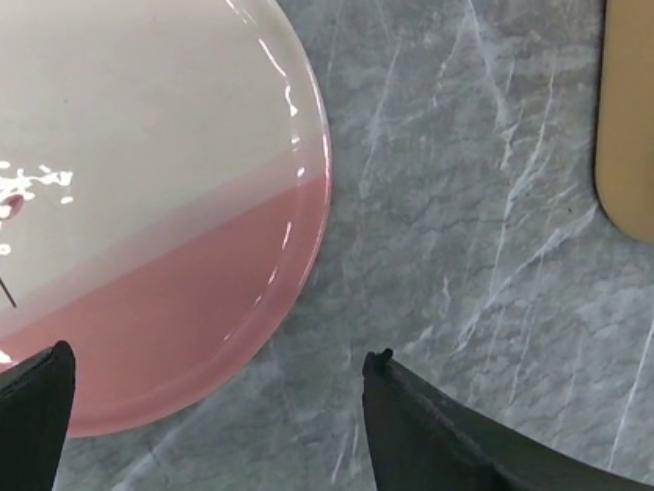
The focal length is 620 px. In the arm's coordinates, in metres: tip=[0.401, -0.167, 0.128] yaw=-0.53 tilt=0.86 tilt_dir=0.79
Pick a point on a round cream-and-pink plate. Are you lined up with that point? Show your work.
Round cream-and-pink plate: pixel (41, 163)
Spot straight below the gripper: (158, 319)
Offset right in the image ≈ -0.045 m
Offset up in the image ≈ 0.061 m
Image right, in the arm's axes = (cos(yaw), sin(yaw)) = (cos(-0.53), sin(-0.53)) = (0.863, -0.506)
Image up, in the arm's axes = (-sin(yaw), cos(yaw)) = (0.506, 0.863)
Move = offset right × image right + offset up × image up = -0.045 × (0.863, -0.506) + 0.061 × (0.506, 0.863) = (-0.008, 0.075) m
New position = tip + move = (0.401, -0.167) + (-0.008, 0.075) = (0.393, -0.092) m
Distance to move = √((-0.008)² + 0.075²) = 0.075 m
Lined up (within 0.02 m)? 0.075 ≥ 0.02, so no
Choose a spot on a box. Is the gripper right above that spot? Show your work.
Box: pixel (639, 85)
Spot straight below the gripper: (158, 319)
Offset right in the image ≈ 0.214 m
Offset up in the image ≈ 0.106 m
Image right, in the arm's axes = (cos(yaw), sin(yaw)) = (cos(-0.53), sin(-0.53)) = (0.863, -0.506)
Image up, in the arm's axes = (-sin(yaw), cos(yaw)) = (0.506, 0.863)
Move = offset right × image right + offset up × image up = 0.214 × (0.863, -0.506) + 0.106 × (0.506, 0.863) = (0.238, -0.017) m
New position = tip + move = (0.401, -0.167) + (0.238, -0.017) = (0.639, -0.184) m
Distance to move = √(0.238² + (-0.017)²) = 0.239 m
Lined up (within 0.02 m)? 0.239 ≥ 0.02, so no
